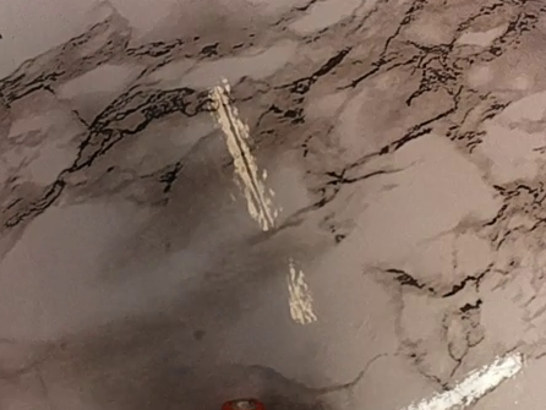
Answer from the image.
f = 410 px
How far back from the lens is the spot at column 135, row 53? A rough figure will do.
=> 10 centimetres
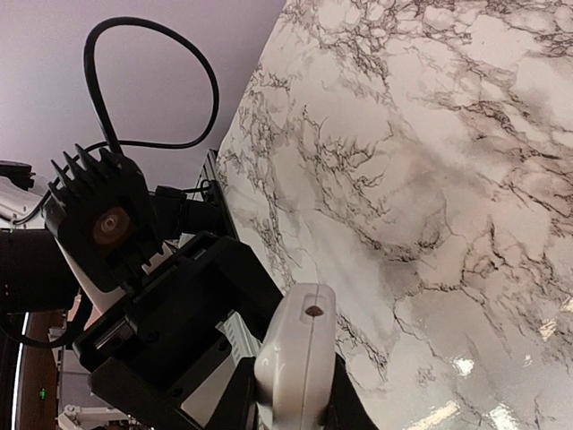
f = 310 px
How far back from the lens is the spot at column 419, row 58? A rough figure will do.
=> 22 centimetres
